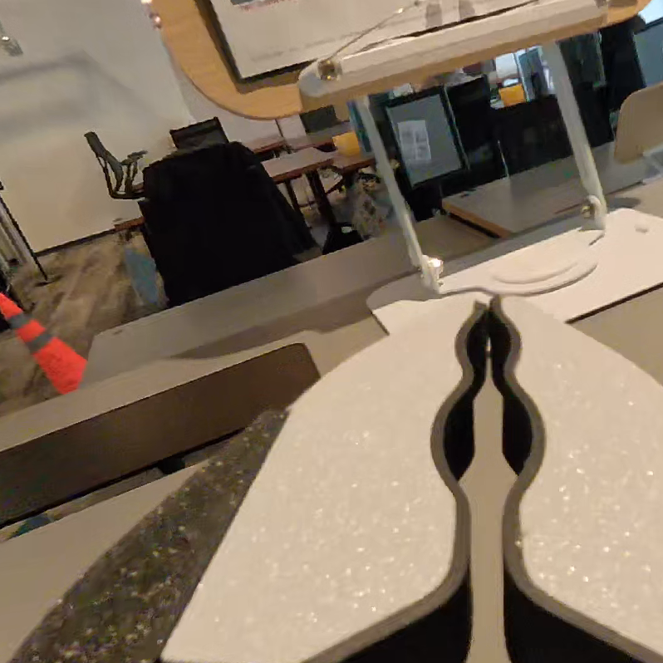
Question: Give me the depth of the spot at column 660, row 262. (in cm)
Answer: Approximately 39.6 centimetres.

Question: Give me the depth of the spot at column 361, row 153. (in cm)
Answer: Approximately 397.3 centimetres.

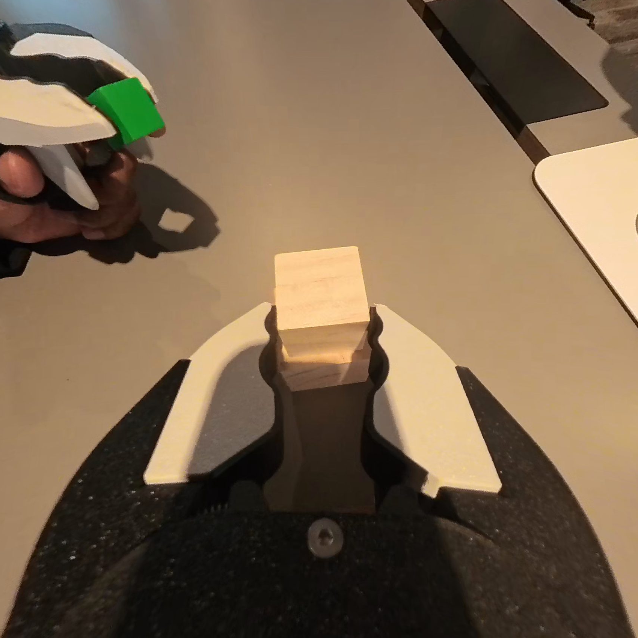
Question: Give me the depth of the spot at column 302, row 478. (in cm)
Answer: Approximately 18.0 centimetres.

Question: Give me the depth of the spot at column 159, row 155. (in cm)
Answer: Approximately 30.7 centimetres.

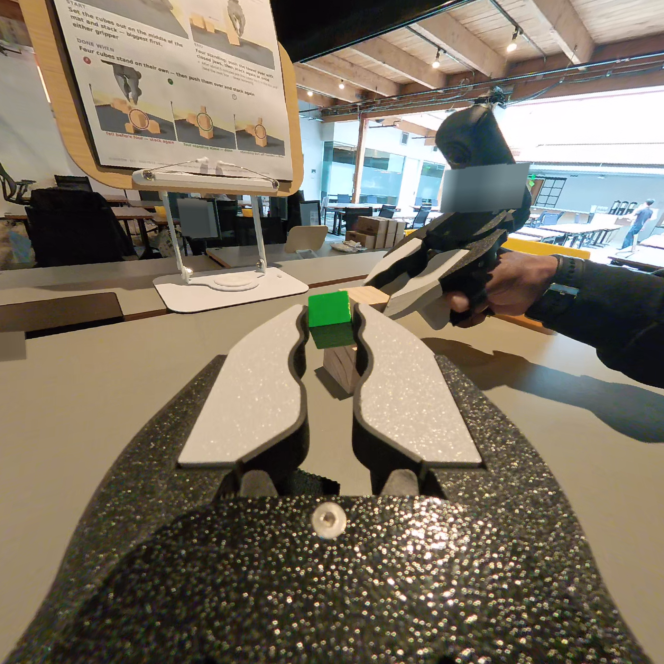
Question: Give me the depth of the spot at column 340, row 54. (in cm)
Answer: Approximately 497.5 centimetres.

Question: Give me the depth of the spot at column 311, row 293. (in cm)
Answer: Approximately 48.8 centimetres.

